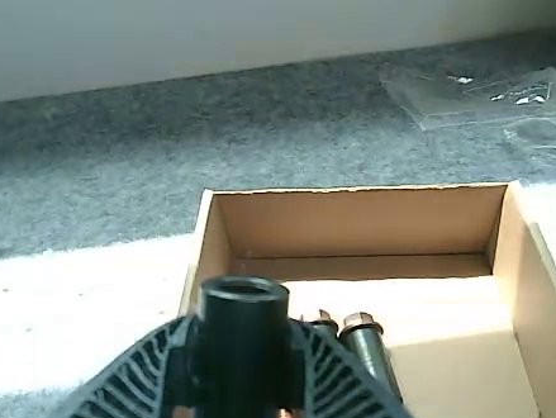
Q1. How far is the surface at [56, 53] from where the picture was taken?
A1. It's roughly 44.2 cm from the lens.

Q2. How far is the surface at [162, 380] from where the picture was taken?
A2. It's roughly 10.3 cm from the lens.

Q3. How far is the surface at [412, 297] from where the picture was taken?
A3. It's roughly 28.9 cm from the lens.

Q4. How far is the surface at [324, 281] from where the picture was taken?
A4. It's roughly 29.9 cm from the lens.

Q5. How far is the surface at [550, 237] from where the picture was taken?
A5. It's roughly 31.6 cm from the lens.

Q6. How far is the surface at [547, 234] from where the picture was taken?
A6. It's roughly 31.7 cm from the lens.

